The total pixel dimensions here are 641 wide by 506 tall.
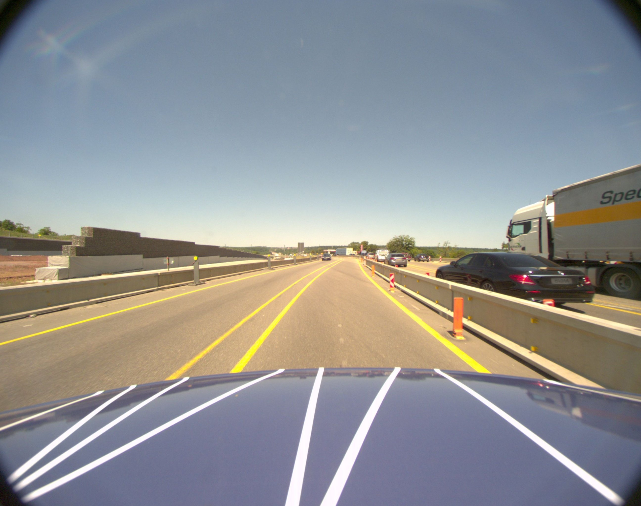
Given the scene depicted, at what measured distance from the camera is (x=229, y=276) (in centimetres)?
1561

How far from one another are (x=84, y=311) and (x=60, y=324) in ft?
4.50

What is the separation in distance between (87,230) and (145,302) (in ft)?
77.9

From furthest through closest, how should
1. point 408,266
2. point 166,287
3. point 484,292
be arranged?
point 408,266
point 166,287
point 484,292

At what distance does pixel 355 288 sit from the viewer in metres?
10.3

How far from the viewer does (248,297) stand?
8.68 metres

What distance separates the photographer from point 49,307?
20.3 ft

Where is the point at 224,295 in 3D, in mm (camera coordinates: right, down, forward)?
(-3932, 1627, 9063)

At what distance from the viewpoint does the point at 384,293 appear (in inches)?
354

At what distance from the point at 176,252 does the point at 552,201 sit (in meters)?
48.8

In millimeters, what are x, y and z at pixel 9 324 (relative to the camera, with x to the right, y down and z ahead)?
(-7423, 1641, 5354)

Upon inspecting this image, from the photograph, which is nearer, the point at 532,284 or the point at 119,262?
the point at 532,284

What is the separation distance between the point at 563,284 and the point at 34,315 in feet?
42.3

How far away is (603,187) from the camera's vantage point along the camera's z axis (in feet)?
24.4

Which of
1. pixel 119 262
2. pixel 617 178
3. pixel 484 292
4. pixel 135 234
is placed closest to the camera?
pixel 484 292

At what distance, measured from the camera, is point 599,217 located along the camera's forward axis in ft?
24.7

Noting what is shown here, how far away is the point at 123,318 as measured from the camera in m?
6.04

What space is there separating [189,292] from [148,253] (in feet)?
98.3

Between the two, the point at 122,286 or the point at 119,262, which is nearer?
the point at 122,286

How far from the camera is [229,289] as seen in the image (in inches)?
417

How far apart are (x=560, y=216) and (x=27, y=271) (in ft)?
157

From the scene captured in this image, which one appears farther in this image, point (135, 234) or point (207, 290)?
point (135, 234)

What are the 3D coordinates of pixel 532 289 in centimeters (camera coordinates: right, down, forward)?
(484, 78, 516)
